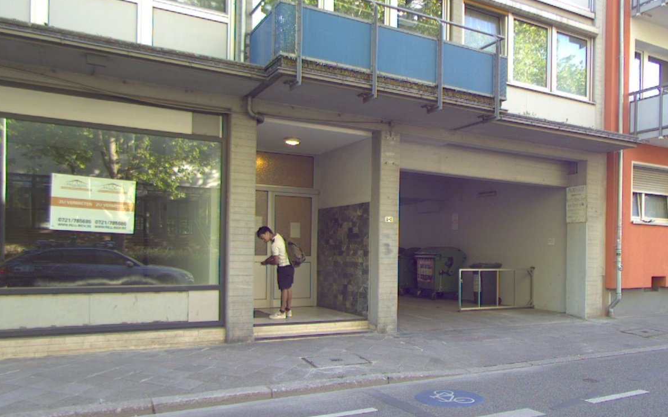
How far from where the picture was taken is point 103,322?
7591 mm

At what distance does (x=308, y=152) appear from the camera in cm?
1170

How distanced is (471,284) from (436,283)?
113 cm

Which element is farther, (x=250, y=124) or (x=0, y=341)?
(x=250, y=124)

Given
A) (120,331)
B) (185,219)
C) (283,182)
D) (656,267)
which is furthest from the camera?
(656,267)

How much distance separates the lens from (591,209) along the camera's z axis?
38.8 feet

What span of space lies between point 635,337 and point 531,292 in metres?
3.87

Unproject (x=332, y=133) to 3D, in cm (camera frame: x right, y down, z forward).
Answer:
(0, -127, 992)

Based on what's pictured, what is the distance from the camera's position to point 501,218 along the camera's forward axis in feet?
46.8

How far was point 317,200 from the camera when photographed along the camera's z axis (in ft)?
37.9

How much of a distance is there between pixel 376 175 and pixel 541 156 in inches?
184

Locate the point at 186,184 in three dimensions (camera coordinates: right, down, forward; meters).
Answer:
(-2.60, -0.40, 10.13)

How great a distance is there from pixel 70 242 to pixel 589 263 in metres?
17.1

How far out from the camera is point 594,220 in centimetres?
1190

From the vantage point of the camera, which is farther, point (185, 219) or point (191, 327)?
point (185, 219)

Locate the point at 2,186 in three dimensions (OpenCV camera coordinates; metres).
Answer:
(-9.99, -0.59, 17.63)

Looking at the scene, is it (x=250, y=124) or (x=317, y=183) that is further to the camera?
(x=317, y=183)

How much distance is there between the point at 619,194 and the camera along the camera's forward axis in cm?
1202

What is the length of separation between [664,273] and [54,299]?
1274 centimetres

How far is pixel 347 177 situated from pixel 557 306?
238 inches

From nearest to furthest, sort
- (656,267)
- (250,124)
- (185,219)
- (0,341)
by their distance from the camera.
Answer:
1. (0,341)
2. (250,124)
3. (185,219)
4. (656,267)

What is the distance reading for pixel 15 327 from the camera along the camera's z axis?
717 centimetres

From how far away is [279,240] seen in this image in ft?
30.8
